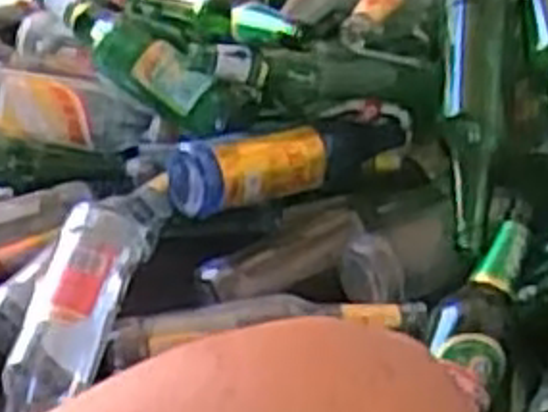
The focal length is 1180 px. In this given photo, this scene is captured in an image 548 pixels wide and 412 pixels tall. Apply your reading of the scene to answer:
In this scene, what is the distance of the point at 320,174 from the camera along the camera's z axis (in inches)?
43.84

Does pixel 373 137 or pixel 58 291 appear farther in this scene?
pixel 373 137

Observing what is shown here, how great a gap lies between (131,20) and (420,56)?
0.945ft

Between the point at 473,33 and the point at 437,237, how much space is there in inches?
8.63

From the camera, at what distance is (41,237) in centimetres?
106.6

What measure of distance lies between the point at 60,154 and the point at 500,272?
1.454 ft

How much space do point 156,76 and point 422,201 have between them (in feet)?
0.899

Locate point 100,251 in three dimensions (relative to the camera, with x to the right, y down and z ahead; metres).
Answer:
(-0.142, 0.037, 0.968)

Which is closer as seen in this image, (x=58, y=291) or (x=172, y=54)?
(x=58, y=291)

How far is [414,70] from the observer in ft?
3.658

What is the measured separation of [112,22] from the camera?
117.1cm

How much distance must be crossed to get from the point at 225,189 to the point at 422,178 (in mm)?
223

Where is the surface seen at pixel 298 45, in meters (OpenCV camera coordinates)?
(0.021, -0.139, 1.027)

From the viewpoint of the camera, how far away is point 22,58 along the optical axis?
125.4 centimetres

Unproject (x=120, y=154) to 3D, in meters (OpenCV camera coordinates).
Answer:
(-0.153, -0.051, 1.171)

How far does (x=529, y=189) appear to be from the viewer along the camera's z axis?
1.057 meters

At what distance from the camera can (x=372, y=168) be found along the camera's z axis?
47.53 inches

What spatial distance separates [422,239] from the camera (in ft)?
3.459

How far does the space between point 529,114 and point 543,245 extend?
20.6 centimetres

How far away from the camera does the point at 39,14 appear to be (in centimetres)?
124.8
